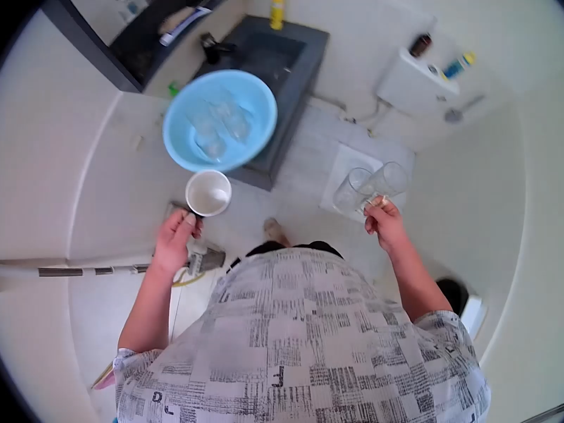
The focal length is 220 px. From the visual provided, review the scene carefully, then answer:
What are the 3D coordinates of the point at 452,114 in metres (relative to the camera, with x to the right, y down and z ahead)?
(1.017, -0.603, 0.915)

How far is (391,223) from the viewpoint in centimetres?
43.6

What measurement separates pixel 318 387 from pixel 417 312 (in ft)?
1.21

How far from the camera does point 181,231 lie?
35.3cm

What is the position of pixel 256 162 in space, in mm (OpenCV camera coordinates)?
(-103, -196, 860)

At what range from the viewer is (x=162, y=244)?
1.106 feet

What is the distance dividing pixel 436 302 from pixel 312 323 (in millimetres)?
317

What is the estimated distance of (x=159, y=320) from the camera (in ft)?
1.11

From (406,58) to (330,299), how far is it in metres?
1.03

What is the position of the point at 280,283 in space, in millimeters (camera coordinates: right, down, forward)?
(-4, 110, 318)

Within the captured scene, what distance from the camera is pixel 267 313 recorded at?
0.834ft

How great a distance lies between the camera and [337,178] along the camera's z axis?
64.09 inches

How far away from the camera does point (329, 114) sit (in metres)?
1.56

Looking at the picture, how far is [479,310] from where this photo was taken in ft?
1.74

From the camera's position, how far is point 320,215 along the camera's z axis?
1.59 metres

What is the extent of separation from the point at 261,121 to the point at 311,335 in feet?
2.02
